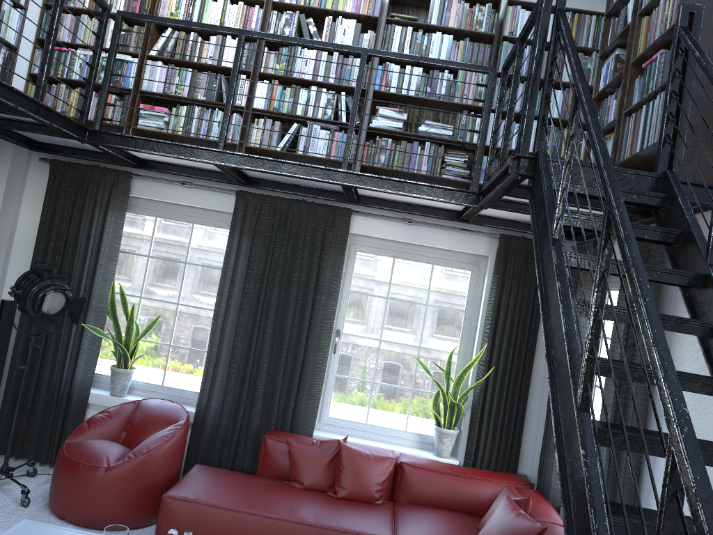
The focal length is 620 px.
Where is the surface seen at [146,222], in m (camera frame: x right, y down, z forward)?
(-1.75, -0.17, 5.15)

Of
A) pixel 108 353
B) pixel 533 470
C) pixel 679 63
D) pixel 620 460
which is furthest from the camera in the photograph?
pixel 108 353

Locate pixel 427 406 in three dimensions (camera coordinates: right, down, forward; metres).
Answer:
(0.57, 1.31, 4.94)

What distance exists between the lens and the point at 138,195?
16.5ft

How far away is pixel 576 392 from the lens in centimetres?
174

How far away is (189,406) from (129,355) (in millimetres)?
626

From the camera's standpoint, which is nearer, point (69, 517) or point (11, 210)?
point (69, 517)

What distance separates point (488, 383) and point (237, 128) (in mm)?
2727

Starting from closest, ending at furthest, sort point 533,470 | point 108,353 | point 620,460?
1. point 620,460
2. point 533,470
3. point 108,353

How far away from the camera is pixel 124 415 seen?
14.9 feet

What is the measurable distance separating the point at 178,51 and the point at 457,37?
7.18 ft

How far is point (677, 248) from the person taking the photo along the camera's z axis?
8.28 feet

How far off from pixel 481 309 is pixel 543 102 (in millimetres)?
2333

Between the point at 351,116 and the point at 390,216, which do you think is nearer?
the point at 351,116

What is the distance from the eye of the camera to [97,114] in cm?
412

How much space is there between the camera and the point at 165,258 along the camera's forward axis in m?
5.11

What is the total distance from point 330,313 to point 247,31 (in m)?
2.14

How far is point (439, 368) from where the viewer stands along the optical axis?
4.96 meters

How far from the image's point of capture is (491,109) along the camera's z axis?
4.66m

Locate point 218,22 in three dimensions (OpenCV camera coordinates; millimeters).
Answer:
(-1081, -1720, 4824)

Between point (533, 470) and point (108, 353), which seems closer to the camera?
point (533, 470)

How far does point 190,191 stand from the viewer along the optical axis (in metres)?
5.01

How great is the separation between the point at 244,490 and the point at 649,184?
3.02 m
